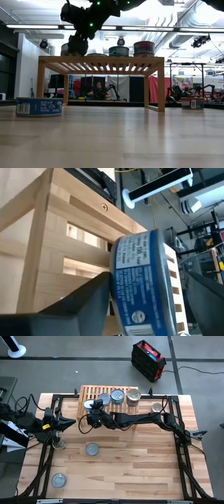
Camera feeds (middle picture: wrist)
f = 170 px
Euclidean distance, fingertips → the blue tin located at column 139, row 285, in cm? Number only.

1.5

